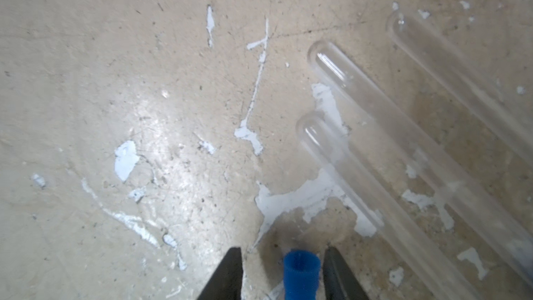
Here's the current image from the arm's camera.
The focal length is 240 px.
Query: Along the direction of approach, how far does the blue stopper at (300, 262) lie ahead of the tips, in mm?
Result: 9 millimetres.
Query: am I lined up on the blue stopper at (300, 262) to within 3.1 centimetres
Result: yes
